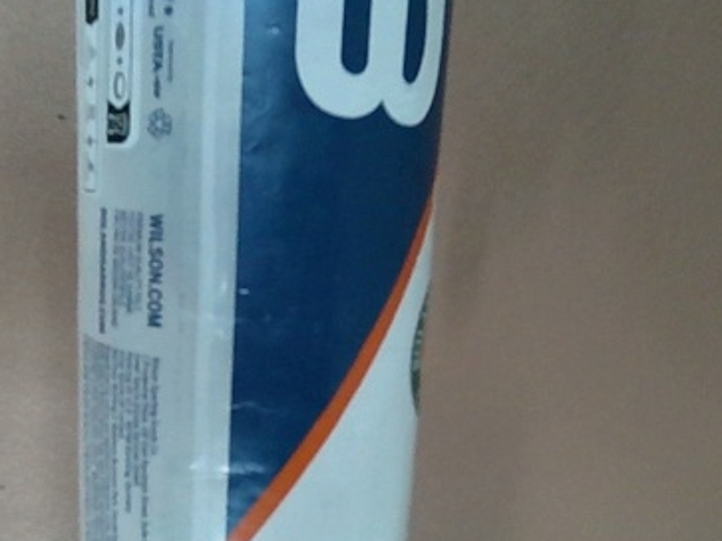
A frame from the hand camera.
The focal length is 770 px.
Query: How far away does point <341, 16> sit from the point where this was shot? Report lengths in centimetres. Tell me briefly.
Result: Estimated at 12.6 centimetres.
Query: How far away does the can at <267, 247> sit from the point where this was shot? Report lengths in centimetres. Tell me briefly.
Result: Estimated at 12.7 centimetres.
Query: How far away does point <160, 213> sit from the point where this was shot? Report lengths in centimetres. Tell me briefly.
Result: Estimated at 12.7 centimetres.
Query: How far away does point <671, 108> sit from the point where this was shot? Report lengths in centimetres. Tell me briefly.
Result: Estimated at 21.6 centimetres.
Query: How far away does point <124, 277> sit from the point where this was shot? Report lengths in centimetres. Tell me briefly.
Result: Estimated at 13.2 centimetres.
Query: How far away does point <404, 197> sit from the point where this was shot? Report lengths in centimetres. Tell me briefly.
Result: Estimated at 13.9 centimetres.
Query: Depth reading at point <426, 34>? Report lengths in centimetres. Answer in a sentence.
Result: I'd estimate 13.6 centimetres.
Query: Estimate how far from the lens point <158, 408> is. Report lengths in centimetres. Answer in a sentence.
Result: It's roughly 13.2 centimetres from the lens.
